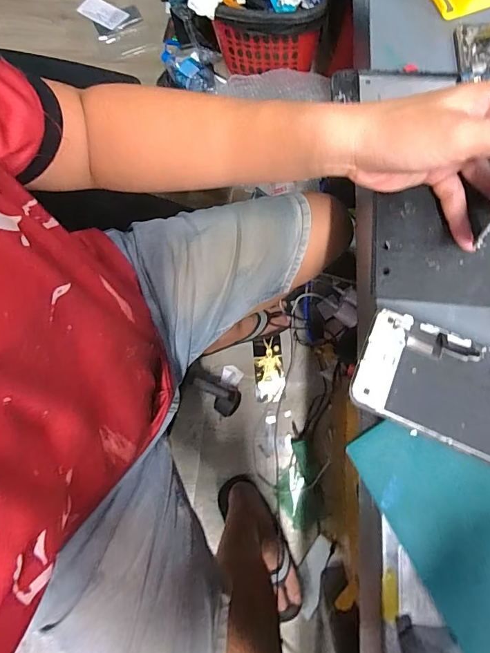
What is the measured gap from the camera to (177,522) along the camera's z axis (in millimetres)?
569

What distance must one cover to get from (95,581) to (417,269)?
467 mm

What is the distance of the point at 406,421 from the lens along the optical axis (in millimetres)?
287

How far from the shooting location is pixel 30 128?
0.903 ft

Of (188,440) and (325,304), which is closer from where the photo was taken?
(325,304)

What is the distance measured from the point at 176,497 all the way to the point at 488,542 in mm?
397

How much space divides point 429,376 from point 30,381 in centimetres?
26.2

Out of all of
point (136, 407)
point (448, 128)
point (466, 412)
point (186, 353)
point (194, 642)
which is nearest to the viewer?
point (448, 128)

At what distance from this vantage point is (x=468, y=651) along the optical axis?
0.943 ft

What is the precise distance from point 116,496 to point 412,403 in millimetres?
386

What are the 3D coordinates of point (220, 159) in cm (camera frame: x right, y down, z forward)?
(-1.8, -13.0, 29.5)

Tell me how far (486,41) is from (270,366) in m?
0.822

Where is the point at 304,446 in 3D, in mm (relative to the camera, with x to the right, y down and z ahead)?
(143, 248, 989)

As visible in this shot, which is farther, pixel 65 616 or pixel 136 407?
pixel 65 616

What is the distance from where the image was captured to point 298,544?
99.6 cm

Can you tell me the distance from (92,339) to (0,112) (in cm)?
17.6

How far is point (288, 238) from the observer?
55.7cm

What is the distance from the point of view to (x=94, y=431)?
14.86 inches

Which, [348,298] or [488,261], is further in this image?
[348,298]

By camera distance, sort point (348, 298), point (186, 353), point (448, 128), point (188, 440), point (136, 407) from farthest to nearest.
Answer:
point (188, 440)
point (348, 298)
point (186, 353)
point (136, 407)
point (448, 128)

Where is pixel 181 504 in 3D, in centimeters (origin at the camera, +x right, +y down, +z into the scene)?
(-7.4, 21.2, 59.4)

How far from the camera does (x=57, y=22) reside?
1195mm

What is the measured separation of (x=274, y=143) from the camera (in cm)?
27.0
